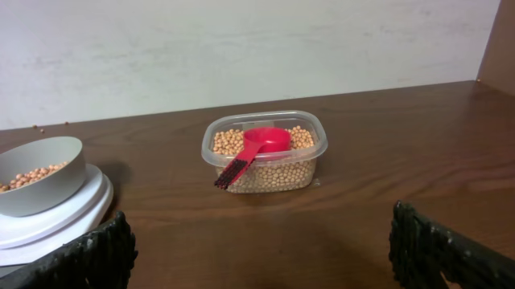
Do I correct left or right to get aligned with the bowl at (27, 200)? left
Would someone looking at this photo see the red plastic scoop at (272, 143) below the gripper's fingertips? no
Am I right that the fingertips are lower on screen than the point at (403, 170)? yes
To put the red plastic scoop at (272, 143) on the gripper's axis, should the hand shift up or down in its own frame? down
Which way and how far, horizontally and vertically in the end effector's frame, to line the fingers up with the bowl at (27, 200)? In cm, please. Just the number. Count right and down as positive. -24.7, 10.1
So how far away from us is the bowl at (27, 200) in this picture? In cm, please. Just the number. 28.0
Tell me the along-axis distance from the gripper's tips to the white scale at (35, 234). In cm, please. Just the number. 13.8
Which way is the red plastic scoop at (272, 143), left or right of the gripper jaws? right
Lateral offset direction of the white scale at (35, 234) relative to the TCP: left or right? left
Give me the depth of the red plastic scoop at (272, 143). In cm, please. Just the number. 32.3
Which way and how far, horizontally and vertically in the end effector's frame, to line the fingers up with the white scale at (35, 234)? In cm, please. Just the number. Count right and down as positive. -23.7, 13.3
